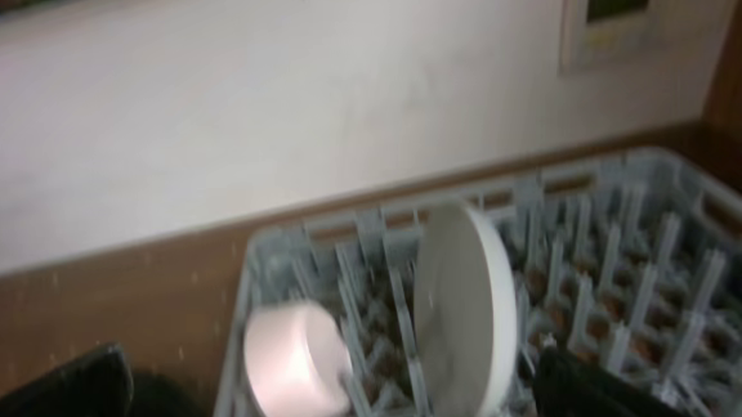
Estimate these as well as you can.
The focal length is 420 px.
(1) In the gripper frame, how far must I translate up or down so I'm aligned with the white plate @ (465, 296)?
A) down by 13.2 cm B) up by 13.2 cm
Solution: A) down by 13.2 cm
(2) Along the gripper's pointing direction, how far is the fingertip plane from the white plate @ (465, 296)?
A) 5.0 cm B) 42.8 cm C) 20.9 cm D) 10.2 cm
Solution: C) 20.9 cm
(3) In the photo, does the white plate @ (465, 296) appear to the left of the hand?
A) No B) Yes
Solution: A) No
